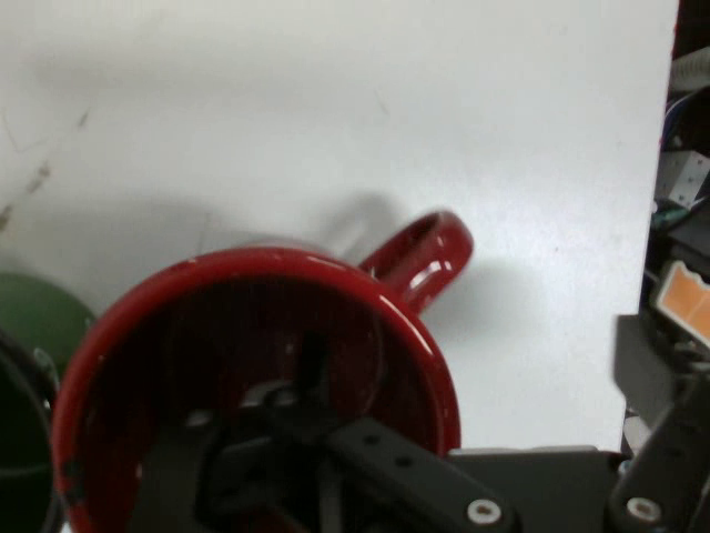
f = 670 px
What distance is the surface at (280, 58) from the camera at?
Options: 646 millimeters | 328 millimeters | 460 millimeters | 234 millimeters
234 millimeters
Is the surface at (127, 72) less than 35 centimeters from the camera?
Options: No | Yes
Yes
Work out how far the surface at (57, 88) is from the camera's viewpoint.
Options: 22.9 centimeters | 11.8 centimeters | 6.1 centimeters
22.9 centimeters
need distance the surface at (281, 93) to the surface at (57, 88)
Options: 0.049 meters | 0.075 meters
0.075 meters
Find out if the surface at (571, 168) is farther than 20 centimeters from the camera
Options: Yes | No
Yes
